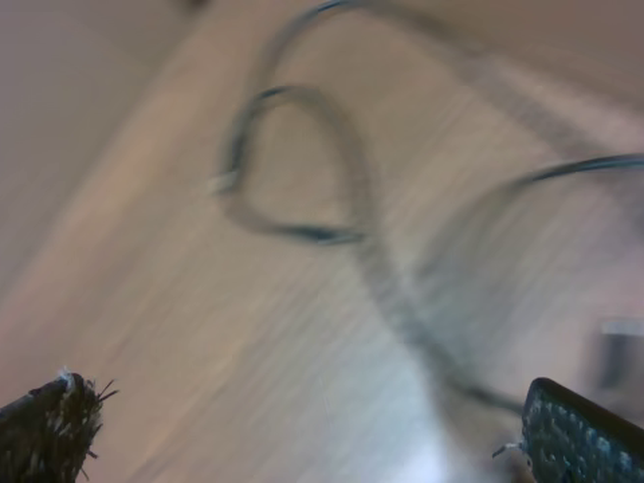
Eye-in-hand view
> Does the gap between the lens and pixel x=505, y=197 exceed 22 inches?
no
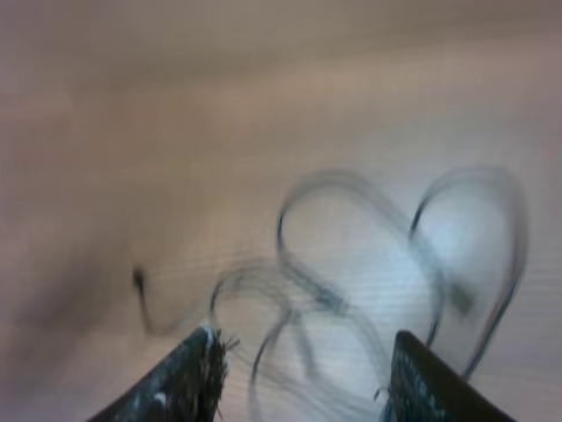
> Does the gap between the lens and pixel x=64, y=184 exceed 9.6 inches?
yes
